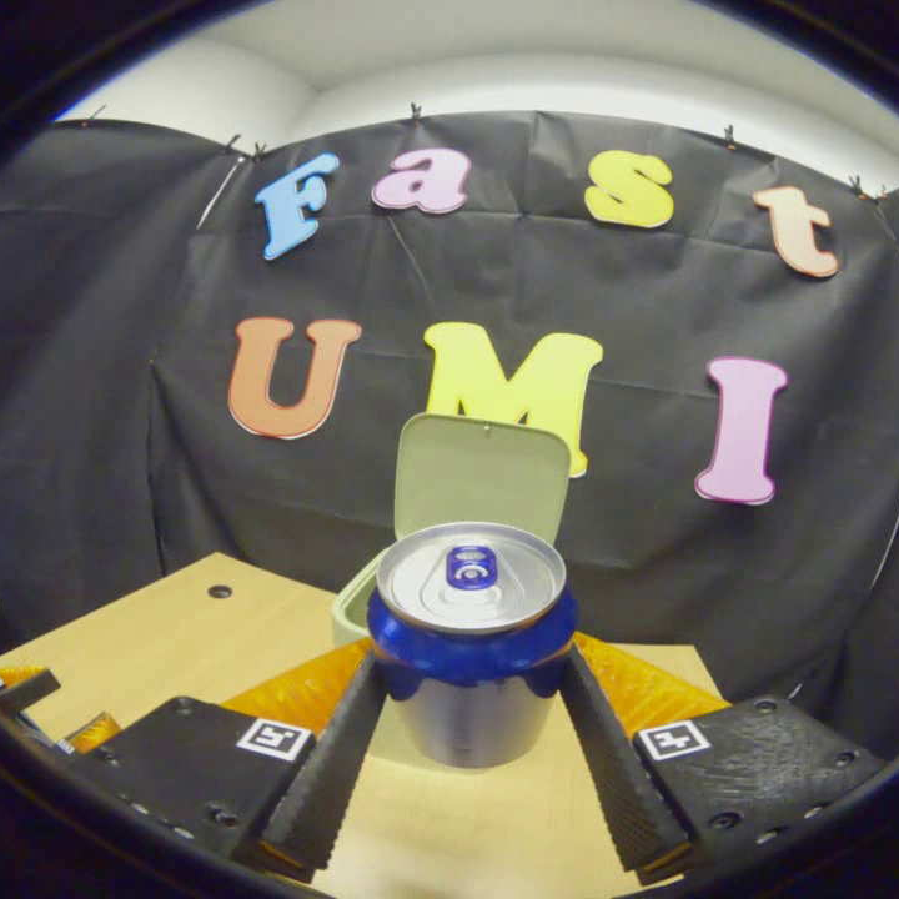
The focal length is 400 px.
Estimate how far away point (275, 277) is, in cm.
76.0
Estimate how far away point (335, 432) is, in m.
0.781
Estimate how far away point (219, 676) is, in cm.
44.7
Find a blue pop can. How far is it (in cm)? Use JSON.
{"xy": [471, 603], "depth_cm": 10.3}
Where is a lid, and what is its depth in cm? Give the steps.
Position in the image: (482, 470)
Edge pixels: (397, 474), (567, 483)
Size in the image = √((567 - 397)² + (483 - 474)²) = 170 px
Physical size ≈ 18.9 cm
Depth = focal length · physical size / size in the image = 400 · 18.9 / 170 = 44.5 cm
